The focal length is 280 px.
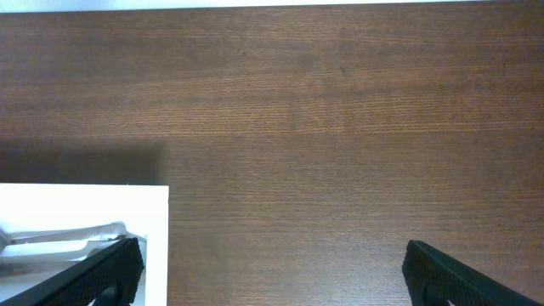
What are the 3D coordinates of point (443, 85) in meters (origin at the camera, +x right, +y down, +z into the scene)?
(0.192, -0.073, 0.302)

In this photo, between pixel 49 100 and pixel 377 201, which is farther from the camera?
pixel 49 100

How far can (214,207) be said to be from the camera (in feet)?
0.960

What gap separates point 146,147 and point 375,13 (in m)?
0.299

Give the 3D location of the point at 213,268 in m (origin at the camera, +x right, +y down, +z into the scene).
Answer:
(-0.058, 0.121, 0.285)

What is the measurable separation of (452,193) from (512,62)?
0.163 metres

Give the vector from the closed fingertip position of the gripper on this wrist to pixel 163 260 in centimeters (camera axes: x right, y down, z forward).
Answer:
(-9.2, 6.0, 14.4)

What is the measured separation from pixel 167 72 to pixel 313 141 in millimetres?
182

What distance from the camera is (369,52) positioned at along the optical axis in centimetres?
30.8

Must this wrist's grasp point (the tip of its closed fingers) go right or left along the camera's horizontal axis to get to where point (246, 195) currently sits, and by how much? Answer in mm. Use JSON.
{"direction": "left", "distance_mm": 24}

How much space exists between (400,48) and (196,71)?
231 millimetres

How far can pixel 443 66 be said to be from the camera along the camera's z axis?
305 mm

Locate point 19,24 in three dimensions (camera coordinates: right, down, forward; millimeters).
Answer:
(-294, -150, 323)

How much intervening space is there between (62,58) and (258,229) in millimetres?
299

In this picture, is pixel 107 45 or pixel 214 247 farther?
pixel 107 45

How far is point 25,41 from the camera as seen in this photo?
32.0 cm

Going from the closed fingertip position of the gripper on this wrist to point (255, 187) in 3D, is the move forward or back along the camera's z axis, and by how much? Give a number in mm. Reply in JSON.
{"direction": "forward", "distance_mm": 199}

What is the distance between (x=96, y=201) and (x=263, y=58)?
8.74 inches

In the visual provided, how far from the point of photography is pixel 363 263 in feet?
0.926

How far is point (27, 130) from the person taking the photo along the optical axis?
12.10 inches

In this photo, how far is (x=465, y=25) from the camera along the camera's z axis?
310 mm

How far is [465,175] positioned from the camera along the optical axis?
11.43 inches

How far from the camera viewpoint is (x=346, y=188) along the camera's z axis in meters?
0.292

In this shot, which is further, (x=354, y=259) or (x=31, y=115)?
(x=31, y=115)

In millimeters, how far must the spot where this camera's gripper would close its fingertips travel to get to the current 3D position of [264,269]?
208
